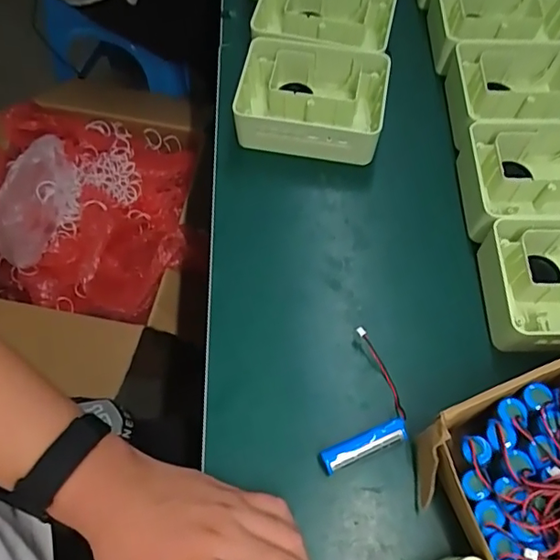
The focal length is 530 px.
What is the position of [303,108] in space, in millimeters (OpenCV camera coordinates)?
(23, -170, 525)

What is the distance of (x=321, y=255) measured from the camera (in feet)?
1.597

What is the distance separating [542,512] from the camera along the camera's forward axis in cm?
32.6

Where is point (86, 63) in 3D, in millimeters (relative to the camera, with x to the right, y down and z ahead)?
(-523, -585, 1434)

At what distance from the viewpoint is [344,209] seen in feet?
1.680

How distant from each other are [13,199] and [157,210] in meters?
0.241

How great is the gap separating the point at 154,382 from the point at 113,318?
31.2 centimetres

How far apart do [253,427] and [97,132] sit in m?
0.795

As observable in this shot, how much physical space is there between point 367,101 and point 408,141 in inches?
2.38

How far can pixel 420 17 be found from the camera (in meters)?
0.602

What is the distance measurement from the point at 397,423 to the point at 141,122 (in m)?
0.844

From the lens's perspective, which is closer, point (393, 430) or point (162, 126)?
point (393, 430)

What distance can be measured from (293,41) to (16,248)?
0.650 m

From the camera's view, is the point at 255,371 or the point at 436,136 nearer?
the point at 255,371

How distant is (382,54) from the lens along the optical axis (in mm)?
519

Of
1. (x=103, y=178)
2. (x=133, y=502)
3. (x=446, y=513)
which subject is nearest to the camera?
(x=133, y=502)

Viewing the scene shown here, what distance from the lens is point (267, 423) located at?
428 millimetres

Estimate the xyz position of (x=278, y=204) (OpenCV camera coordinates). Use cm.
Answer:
(-0.1, -7.4, 51.7)

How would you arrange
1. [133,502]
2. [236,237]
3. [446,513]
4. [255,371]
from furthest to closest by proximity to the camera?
[236,237]
[255,371]
[446,513]
[133,502]

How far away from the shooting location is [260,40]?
0.520 metres

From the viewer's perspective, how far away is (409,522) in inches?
15.53

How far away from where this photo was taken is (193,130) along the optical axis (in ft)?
3.328

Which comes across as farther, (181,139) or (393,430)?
(181,139)
